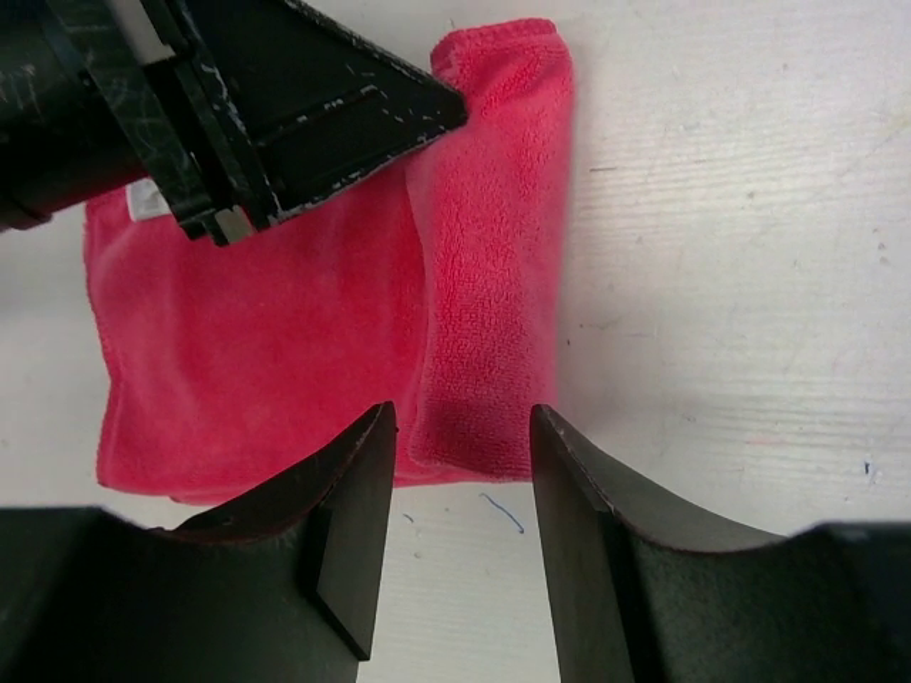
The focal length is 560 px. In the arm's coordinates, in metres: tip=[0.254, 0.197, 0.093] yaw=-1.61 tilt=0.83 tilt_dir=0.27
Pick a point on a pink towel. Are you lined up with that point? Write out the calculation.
Pink towel: at (406, 292)
Spot straight below the gripper: (496, 396)
Error right in the image ≈ -0.044 m
Error up in the image ≈ 0.033 m
Image right, in the arm's axes = (cos(yaw), sin(yaw)) = (cos(-1.61), sin(-1.61)) = (-0.039, -0.999)
Image up, in the arm's axes = (-sin(yaw), cos(yaw)) = (0.999, -0.039)
Move = error right * image right + error up * image up = -0.044 * (-0.039, -0.999) + 0.033 * (0.999, -0.039) = (0.035, 0.043) m
Target = tip + move = (0.254, 0.197) + (0.035, 0.043) = (0.289, 0.240) m
Length of the move = sqrt(0.035^2 + 0.043^2) = 0.055 m
Lined up (within 0.02 m)? 0.055 >= 0.02, so no
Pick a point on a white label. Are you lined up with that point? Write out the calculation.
White label: at (147, 205)
Spot straight below the gripper: (496, 396)
Error right in the image ≈ -0.172 m
Error up in the image ≈ 0.073 m
Image right, in the arm's axes = (cos(yaw), sin(yaw)) = (cos(-1.61), sin(-1.61)) = (-0.039, -0.999)
Image up, in the arm's axes = (-sin(yaw), cos(yaw)) = (0.999, -0.039)
Move = error right * image right + error up * image up = -0.172 * (-0.039, -0.999) + 0.073 * (0.999, -0.039) = (0.080, 0.169) m
Target = tip + move = (0.254, 0.197) + (0.080, 0.169) = (0.334, 0.366) m
Length of the move = sqrt(0.080^2 + 0.169^2) = 0.187 m
Lined up (within 0.02 m)? 0.187 >= 0.02, so no
